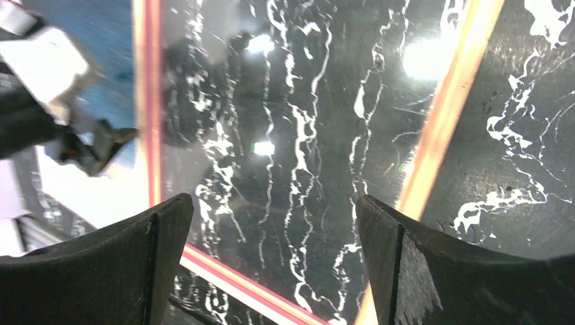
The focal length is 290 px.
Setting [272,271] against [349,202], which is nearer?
[349,202]

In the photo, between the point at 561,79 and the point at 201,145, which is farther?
the point at 201,145

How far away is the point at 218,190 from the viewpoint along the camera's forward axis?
35.7 centimetres

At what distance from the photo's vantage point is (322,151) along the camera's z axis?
0.911 ft

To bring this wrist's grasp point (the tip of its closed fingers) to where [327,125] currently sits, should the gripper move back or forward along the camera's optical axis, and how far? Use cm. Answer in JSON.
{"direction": "forward", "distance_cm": 11.9}

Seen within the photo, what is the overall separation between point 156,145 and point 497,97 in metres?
0.368

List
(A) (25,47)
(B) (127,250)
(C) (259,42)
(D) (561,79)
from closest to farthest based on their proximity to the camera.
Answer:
(B) (127,250), (D) (561,79), (A) (25,47), (C) (259,42)

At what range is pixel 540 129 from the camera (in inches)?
7.73

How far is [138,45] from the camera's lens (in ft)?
1.144

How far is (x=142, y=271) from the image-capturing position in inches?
3.82

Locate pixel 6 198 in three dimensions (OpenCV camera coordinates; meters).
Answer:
(-0.661, 0.078, 0.683)

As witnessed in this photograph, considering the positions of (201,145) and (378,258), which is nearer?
(378,258)

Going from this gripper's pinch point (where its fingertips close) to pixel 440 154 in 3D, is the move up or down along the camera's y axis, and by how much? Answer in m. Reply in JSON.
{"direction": "up", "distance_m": 0.027}

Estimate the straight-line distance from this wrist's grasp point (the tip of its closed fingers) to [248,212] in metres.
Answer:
0.201

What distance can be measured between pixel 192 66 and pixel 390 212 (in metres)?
0.286

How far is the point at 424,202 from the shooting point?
246mm

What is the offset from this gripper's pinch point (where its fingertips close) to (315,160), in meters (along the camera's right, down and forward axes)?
(0.034, -0.023, 0.134)

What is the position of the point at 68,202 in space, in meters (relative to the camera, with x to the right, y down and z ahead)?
(-0.423, 0.072, 0.559)

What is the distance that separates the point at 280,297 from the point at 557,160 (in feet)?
0.978

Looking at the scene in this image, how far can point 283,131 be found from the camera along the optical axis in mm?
292

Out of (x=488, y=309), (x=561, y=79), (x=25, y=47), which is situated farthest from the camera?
(x=25, y=47)

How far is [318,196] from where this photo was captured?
0.293m

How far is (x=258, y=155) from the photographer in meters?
0.315

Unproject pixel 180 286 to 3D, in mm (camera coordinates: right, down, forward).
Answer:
(-167, 187, 454)

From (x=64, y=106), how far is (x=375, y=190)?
0.276m

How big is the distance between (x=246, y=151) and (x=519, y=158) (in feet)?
0.784

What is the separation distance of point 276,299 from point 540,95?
32.3 centimetres
